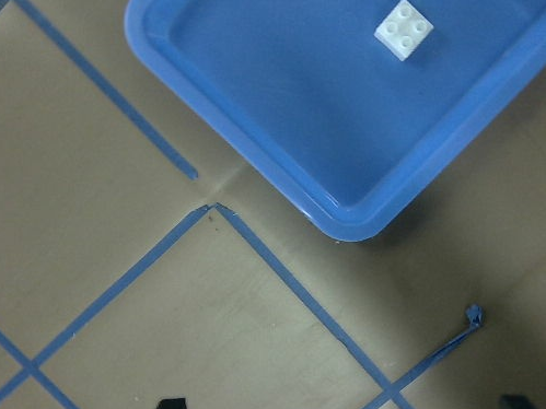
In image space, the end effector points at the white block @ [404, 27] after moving up.
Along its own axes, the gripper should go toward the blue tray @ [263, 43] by 50mm left and 175mm up.
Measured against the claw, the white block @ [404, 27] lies right.
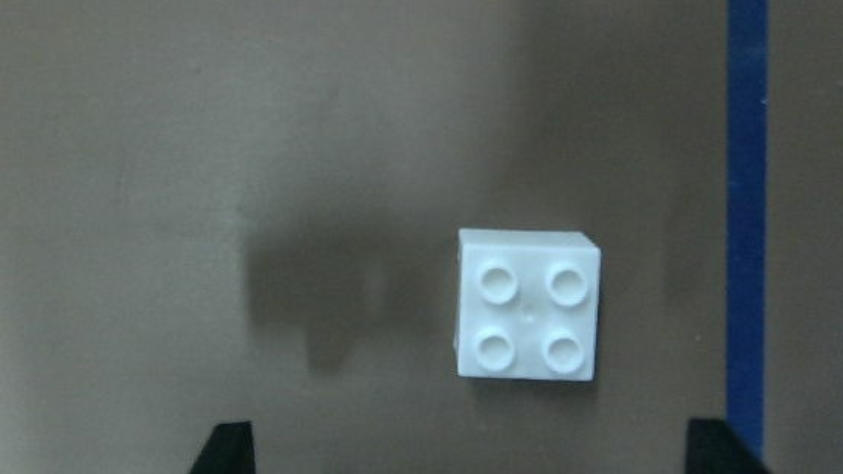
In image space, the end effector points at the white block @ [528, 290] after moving up.
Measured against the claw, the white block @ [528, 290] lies right.
